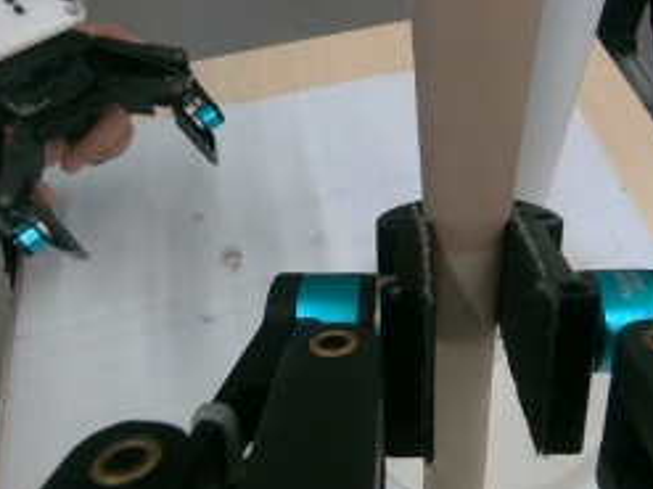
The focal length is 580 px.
**Question:** Which one is more distant from the lens: the surface at 186,326 or the handle @ 466,112?
1) the surface at 186,326 2) the handle @ 466,112
**Answer:** 1

**Question:** What's the spatial distance between the handle @ 466,112 and the surface at 170,392?
1) 64.1 cm 2) 24.3 cm 3) 39.5 cm
**Answer:** 3

**Question:** Judge whether the surface at 360,210 lies more than 30 cm away from the camera.
1) Yes 2) No
**Answer:** 1

**Question:** Compute the depth of the surface at 67,202 in camera coordinates.
1) 54.0 cm 2) 97.2 cm 3) 30.0 cm
**Answer:** 1

